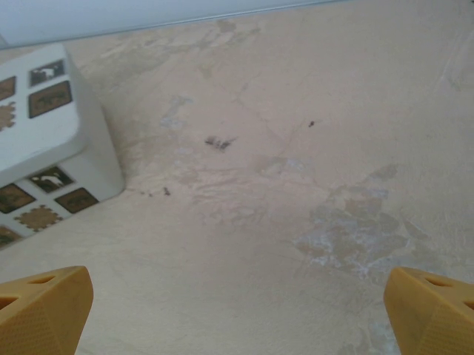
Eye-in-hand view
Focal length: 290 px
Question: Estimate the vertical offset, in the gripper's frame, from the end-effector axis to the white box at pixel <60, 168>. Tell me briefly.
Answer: Move the gripper 2.6 centimeters down.

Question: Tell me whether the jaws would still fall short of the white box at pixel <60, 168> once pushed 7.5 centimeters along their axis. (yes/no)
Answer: yes

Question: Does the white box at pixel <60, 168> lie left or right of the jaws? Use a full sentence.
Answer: Relative to the end effector, the white box at pixel <60, 168> falls on the left.

